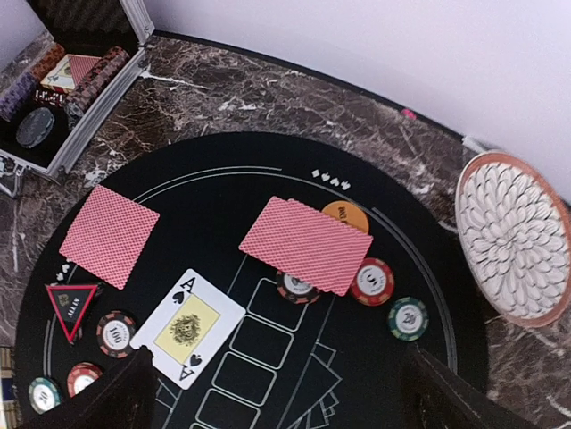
From the end effector fingertips to the red-backed card @ (296,239) it is 18.0 cm.
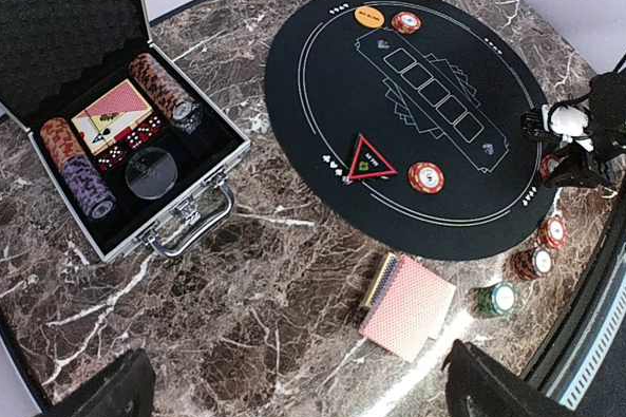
From the end effector fingertips to the red-edged triangle marker it is 34.8 cm.
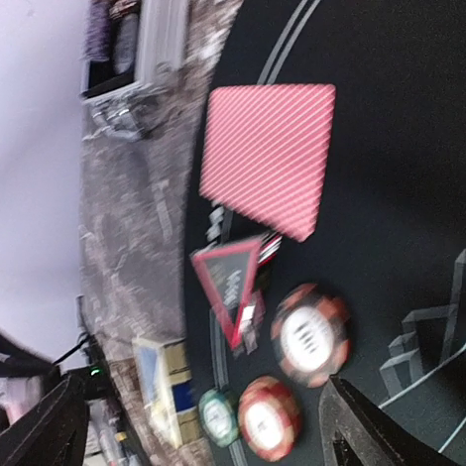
From the end effector fingertips to the green chip it is 12.6 cm.
